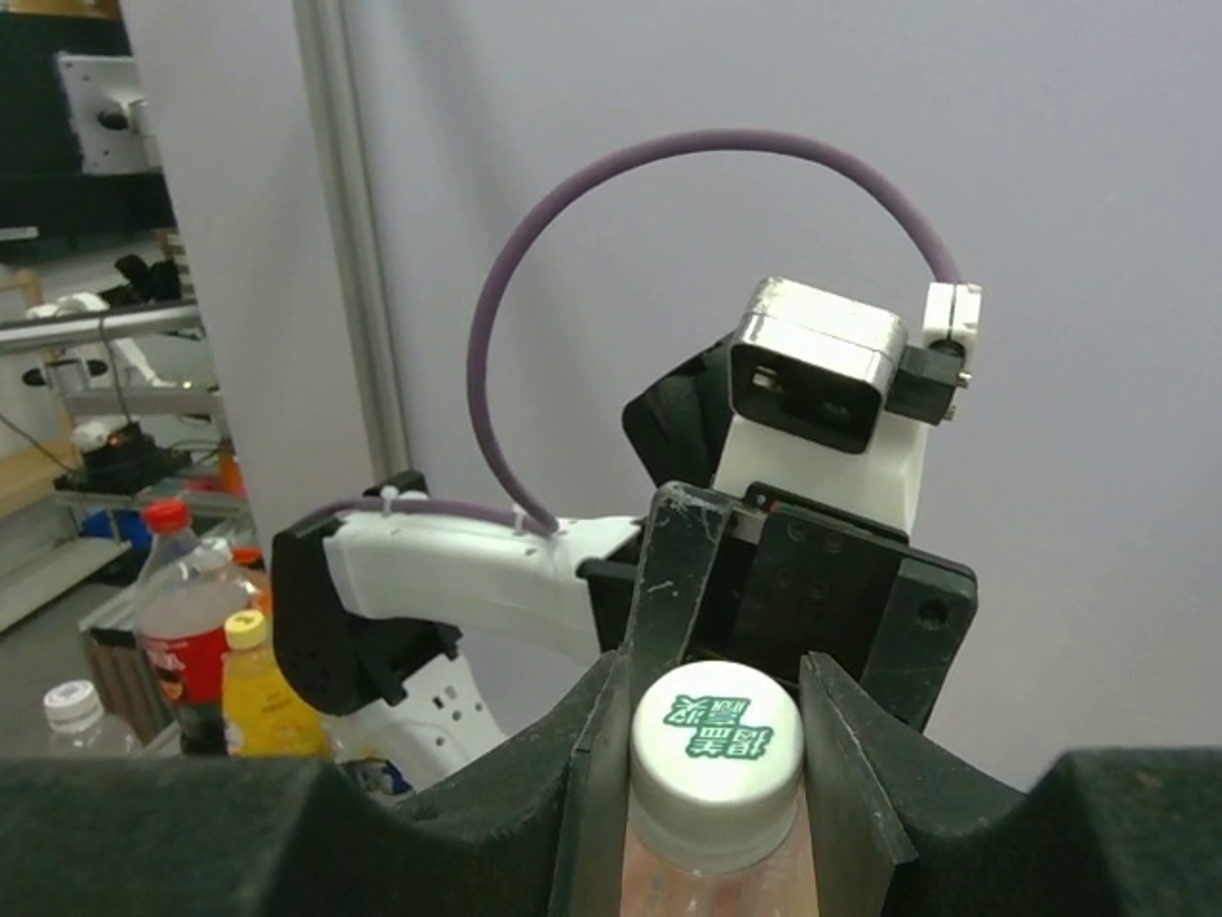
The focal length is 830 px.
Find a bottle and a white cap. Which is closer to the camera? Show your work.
Bottle: at (90, 734), depth ≈ 61.6 cm
White cap: at (715, 772), depth ≈ 11.4 cm
Comparison: 11.4 < 61.6
Answer: white cap
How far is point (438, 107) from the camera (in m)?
0.66
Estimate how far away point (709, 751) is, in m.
0.12
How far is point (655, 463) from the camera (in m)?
0.34
